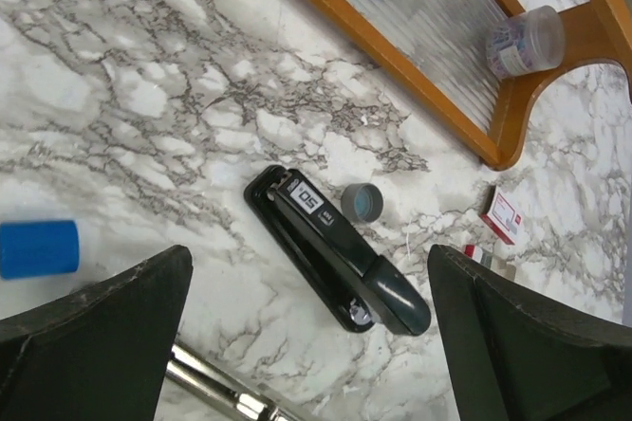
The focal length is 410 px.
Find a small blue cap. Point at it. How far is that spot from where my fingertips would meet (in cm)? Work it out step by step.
Where the fingertips would meet: pixel (311, 254), depth ≈ 14.9 cm
Small blue cap: pixel (38, 245), depth ≈ 19.0 cm
Forward = object depth - fingertip depth = 19.0 - 14.9 = 4.1 cm
Right of the fingertips ≈ -13.0 cm
Down from the fingertips ≈ 0.1 cm
Straight-line distance = sqrt(forward^2 + right^2 + down^2) = sqrt(4.1^2 + (-13.0)^2 + 0.1^2) = 13.6 cm
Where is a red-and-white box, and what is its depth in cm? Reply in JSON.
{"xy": [502, 216], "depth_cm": 45.5}
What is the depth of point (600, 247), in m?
0.65
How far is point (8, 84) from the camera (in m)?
0.20
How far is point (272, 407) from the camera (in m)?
0.28
